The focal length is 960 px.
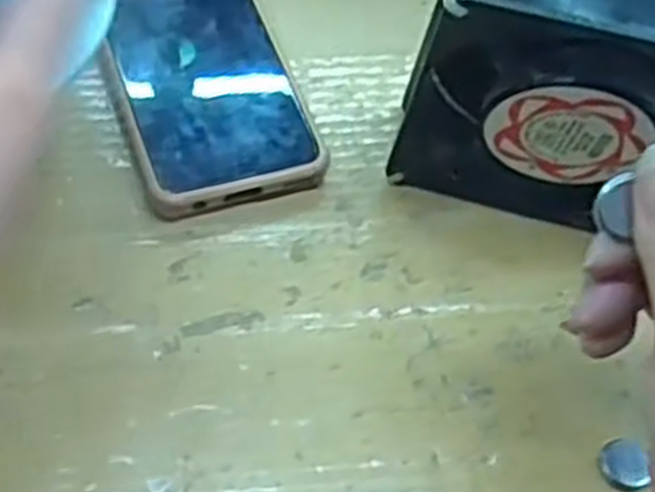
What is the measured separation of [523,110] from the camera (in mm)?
366

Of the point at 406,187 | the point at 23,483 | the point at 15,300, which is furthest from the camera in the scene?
the point at 406,187

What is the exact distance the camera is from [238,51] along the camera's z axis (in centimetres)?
43.8

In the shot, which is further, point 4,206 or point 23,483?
point 23,483

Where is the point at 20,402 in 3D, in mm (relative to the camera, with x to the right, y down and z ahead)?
(-115, 59, 349)

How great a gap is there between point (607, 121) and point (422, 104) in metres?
0.069

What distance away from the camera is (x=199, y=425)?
35.6cm

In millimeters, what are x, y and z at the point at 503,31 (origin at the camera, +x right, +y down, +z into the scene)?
(59, -73, 346)

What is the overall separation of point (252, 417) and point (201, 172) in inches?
4.13

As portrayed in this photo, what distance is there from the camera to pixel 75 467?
34.1 cm

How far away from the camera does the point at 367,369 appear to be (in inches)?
14.80

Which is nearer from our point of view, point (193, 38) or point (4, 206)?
point (4, 206)

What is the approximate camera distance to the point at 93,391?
35.8cm

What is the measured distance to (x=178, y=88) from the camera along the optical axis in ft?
1.381

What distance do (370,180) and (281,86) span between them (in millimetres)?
57

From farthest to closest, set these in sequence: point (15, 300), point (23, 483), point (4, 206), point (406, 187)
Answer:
point (406, 187) → point (15, 300) → point (23, 483) → point (4, 206)

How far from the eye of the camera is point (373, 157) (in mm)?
431

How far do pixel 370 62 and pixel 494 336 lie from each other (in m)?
0.148

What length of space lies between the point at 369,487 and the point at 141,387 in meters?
0.093

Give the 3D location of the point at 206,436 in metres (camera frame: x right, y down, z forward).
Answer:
(-0.045, 0.071, 0.354)

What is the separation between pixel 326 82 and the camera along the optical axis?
1.488 ft

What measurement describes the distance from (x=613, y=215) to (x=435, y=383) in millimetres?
115

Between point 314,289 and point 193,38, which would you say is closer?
point 314,289
